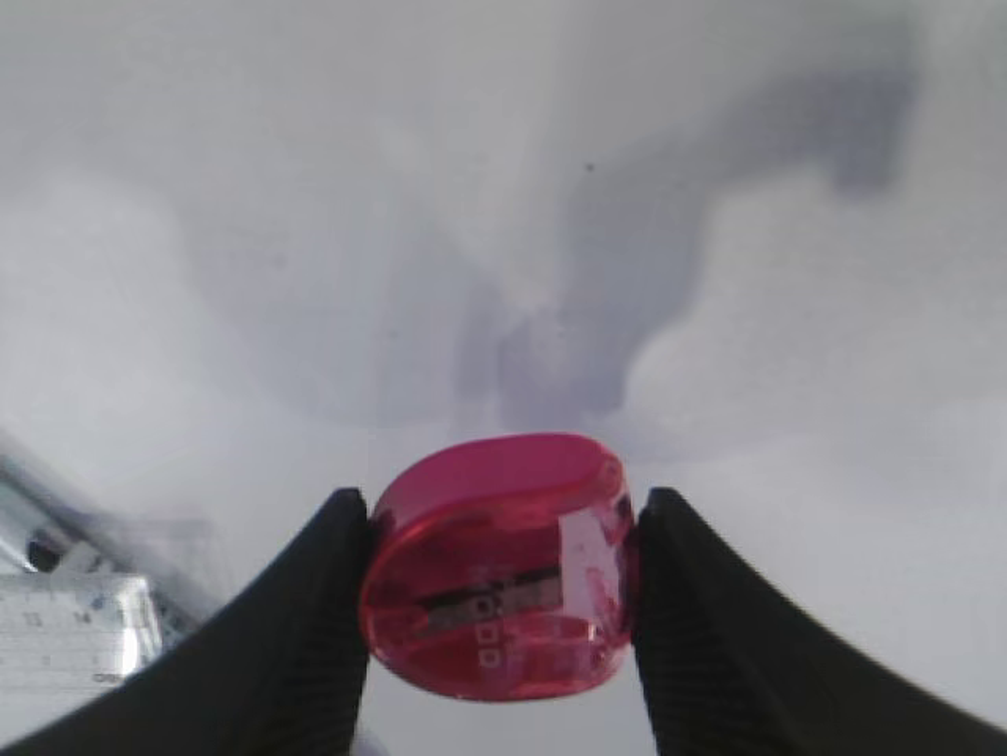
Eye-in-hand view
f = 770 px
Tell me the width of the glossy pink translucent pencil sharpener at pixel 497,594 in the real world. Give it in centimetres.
3.7
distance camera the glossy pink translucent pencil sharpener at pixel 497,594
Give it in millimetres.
109
